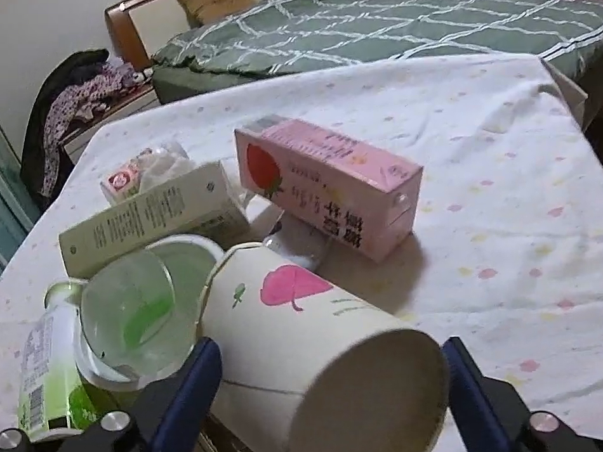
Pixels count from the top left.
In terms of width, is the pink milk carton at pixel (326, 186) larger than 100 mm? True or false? false
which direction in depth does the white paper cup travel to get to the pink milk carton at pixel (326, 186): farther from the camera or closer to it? farther
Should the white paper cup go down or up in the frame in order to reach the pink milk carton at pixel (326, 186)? up
